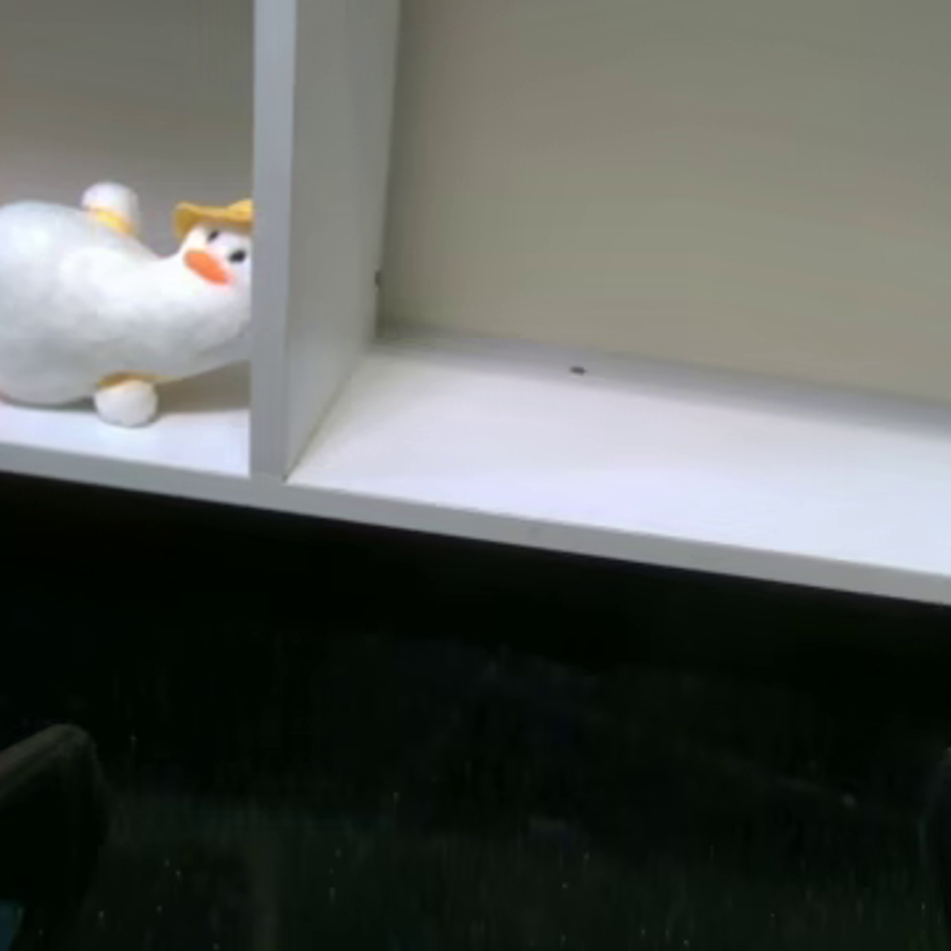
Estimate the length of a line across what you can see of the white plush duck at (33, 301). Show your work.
Actual span ~ 7.4 cm
Edge pixels: (21, 401), (46, 204)
Apparent span = sqrt((46 - 21)**2 + (401 - 204)**2) = 199 px
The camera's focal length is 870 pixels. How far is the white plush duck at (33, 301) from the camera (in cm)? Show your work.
Distance from the camera = focal length * actual span / apparent span = 870 * 7.4 / 199 = 32.4 cm
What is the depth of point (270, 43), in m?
0.24
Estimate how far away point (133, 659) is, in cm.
35.6
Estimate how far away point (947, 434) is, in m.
0.45
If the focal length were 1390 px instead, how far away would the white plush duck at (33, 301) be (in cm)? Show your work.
Distance from the camera = focal length * actual span / apparent span = 1390 * 7.4 / 199 = 51.7 cm
